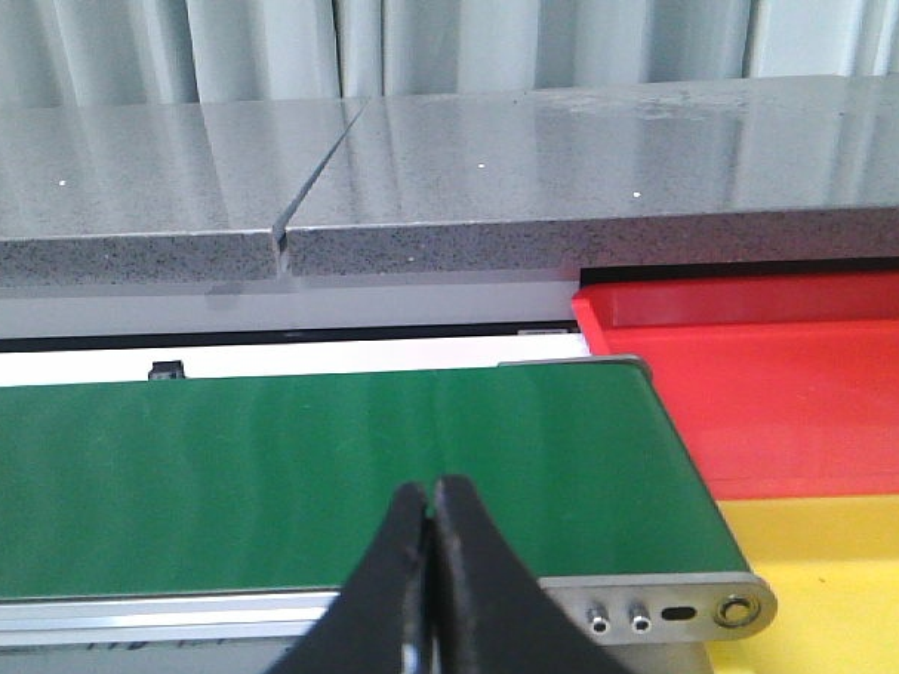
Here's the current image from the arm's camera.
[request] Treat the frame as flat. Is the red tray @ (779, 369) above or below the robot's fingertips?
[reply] above
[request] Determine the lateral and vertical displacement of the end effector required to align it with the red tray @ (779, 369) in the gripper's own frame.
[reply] right by 23.5 centimeters, then down by 12.4 centimeters
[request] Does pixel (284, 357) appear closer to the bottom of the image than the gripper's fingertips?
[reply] no
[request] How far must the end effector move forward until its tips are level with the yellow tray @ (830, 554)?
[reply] ~18.6 centimeters
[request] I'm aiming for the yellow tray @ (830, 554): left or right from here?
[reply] right
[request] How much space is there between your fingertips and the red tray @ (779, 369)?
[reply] ~45.0 centimeters
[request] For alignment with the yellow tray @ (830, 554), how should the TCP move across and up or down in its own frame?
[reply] right by 18.2 centimeters, then down by 14.1 centimeters
